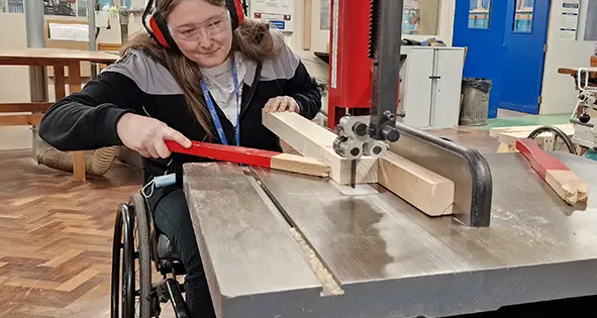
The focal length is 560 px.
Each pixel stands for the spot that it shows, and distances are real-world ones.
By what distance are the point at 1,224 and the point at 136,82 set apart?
6.42 feet

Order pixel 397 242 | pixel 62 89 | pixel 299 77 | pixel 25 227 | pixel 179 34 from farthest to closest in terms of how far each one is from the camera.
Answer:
pixel 62 89 > pixel 25 227 > pixel 299 77 > pixel 179 34 > pixel 397 242

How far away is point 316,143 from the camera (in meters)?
1.12

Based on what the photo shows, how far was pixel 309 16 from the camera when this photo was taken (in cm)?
575

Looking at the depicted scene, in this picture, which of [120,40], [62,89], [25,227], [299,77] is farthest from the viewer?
[120,40]

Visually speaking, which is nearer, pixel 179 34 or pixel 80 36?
pixel 179 34

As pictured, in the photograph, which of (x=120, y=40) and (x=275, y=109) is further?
(x=120, y=40)

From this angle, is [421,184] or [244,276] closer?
[244,276]

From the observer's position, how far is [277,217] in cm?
82

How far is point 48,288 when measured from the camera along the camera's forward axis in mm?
2241

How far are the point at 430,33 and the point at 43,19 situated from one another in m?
4.34

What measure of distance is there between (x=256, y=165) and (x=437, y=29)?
6152mm

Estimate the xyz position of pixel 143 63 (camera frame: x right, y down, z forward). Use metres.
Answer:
(-0.41, -0.25, 1.48)

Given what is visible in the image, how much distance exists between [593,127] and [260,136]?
237 cm

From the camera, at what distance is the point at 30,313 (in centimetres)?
204

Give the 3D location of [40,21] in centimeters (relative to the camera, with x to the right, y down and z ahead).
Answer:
(-205, -109, 447)

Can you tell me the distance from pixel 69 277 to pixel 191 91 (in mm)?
1290

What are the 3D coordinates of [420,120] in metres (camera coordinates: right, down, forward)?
(1.36, -0.43, 6.21)

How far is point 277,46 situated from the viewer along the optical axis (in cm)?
167

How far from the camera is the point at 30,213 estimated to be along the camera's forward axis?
124 inches

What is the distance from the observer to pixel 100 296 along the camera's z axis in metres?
2.18

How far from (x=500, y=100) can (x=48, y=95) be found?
630 cm

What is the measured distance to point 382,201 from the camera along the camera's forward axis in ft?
3.01
